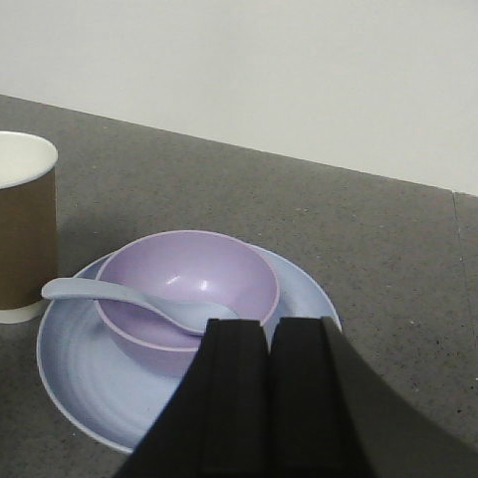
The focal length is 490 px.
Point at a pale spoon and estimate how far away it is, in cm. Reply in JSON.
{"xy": [111, 295], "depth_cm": 33.2}
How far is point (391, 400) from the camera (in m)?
0.080
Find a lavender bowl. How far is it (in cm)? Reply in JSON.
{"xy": [184, 274], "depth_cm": 41.5}
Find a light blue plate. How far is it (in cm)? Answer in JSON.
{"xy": [101, 369], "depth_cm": 34.8}
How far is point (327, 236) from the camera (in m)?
0.543
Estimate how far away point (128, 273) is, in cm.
38.9
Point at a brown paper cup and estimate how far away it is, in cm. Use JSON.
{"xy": [0, 224], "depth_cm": 33.5}
